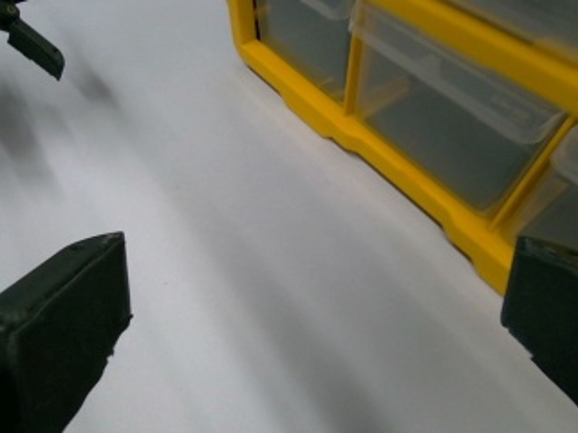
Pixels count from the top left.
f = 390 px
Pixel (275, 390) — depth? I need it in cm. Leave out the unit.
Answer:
19.9
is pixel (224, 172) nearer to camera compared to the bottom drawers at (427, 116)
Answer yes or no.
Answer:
no
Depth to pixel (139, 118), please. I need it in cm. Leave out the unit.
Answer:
32.1
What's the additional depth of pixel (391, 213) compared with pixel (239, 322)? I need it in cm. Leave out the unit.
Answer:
4.0
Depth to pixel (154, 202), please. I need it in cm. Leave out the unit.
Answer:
26.9
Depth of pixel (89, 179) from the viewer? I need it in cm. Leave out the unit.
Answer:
28.3
